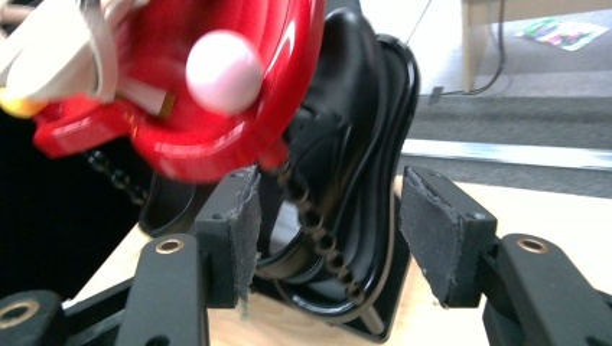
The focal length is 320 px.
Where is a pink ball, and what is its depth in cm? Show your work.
Position in the image: (223, 71)
Edges: (224, 30), (224, 113)
Apparent span = 113 - 30 = 83 px
Physical span ≈ 3.3 cm
Distance = focal length × physical span / apparent span = 320 × 3.3 / 83 = 12.7 cm
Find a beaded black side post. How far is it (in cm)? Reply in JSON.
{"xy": [318, 222], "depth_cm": 20.3}
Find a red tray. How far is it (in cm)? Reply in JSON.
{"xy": [212, 143], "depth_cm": 14.7}
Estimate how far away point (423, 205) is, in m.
0.087
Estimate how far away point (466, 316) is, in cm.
33.4
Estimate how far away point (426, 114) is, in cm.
154.2
